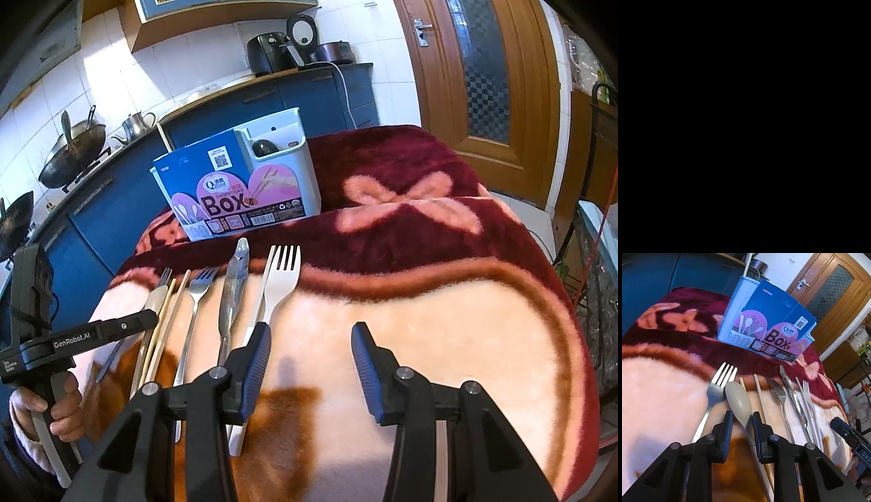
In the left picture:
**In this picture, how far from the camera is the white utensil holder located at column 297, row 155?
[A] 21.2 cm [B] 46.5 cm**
A

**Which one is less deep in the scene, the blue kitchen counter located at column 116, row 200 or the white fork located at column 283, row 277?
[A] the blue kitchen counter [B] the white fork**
B

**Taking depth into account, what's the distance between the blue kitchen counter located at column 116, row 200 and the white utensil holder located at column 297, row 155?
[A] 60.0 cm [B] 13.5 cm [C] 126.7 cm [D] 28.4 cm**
A

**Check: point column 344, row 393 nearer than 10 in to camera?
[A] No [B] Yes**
B

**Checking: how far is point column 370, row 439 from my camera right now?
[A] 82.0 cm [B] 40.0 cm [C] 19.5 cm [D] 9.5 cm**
D

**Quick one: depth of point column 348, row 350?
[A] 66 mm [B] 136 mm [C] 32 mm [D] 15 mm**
B

